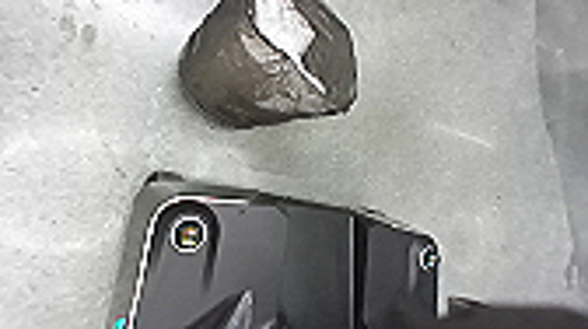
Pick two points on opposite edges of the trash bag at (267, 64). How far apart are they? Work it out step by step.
Real size ≈ 36.3 cm
Endpoints: (180, 64), (355, 64)
Size in pixels = 355 - 180 = 175 px
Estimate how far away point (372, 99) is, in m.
1.058
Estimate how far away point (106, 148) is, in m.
0.691
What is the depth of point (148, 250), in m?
0.461
